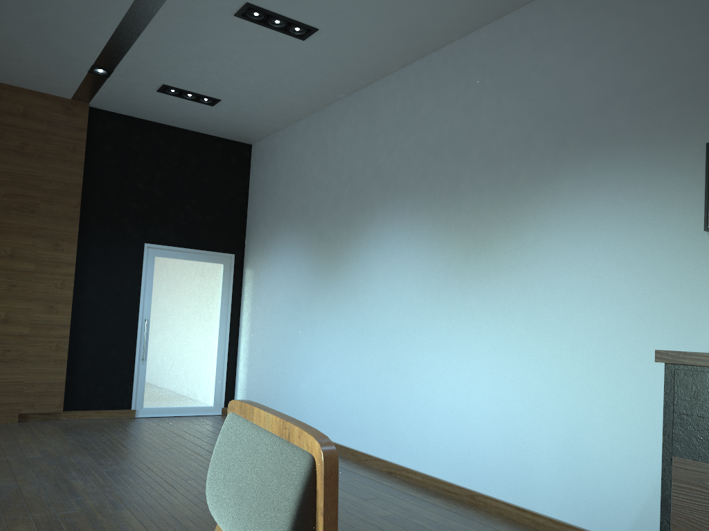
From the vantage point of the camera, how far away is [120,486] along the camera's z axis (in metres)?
4.48

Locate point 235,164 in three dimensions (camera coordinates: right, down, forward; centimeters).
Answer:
(-163, -177, 835)

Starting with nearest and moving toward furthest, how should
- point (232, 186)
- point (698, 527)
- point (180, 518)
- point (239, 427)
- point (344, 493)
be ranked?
point (239, 427) < point (698, 527) < point (180, 518) < point (344, 493) < point (232, 186)

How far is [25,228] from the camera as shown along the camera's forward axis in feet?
22.4

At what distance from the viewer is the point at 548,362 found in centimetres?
411

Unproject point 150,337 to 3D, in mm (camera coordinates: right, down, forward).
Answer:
(-2560, 544, 7700)

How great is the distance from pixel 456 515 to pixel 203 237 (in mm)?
5209

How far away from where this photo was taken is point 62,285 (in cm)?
703

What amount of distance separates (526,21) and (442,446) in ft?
10.8

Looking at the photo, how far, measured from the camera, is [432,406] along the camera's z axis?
5.02 metres

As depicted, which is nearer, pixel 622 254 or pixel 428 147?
pixel 622 254

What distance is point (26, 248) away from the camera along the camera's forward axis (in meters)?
6.83

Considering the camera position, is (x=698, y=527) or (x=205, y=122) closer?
(x=698, y=527)

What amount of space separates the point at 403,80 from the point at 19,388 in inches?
207

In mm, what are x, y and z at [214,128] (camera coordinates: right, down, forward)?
(-1795, -2124, 7891)

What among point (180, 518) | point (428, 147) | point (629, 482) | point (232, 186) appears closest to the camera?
point (629, 482)

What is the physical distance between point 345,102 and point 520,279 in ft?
10.4

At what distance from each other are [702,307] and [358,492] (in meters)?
2.73

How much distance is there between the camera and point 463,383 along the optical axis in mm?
4751

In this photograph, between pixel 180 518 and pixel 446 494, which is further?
pixel 446 494

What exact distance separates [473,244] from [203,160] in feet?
15.2

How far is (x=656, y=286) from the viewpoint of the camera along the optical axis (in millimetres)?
3532

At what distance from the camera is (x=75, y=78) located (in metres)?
6.47
